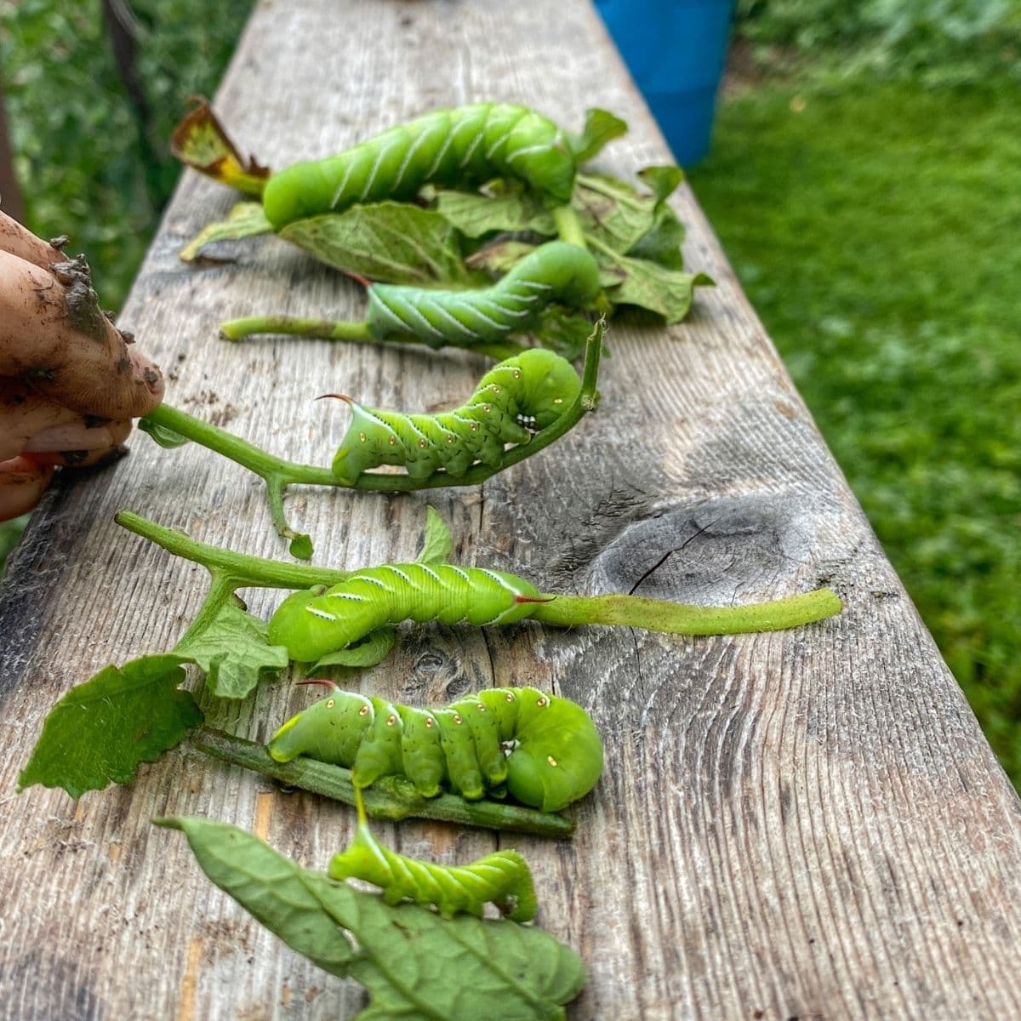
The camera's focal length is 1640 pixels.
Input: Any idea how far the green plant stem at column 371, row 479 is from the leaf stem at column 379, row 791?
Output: 0.101 m
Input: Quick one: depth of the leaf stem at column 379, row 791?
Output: 0.308 m
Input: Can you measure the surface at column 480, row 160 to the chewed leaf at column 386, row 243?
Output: 0.049 m
